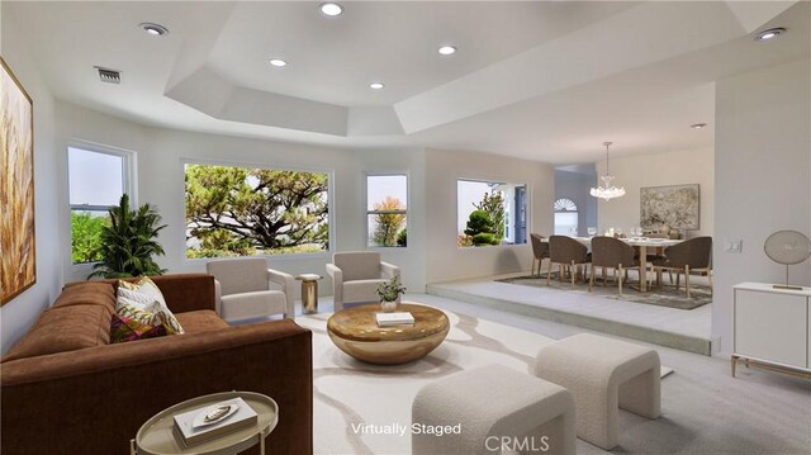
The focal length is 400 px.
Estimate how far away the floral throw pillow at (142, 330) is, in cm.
201.6
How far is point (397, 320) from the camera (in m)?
3.35
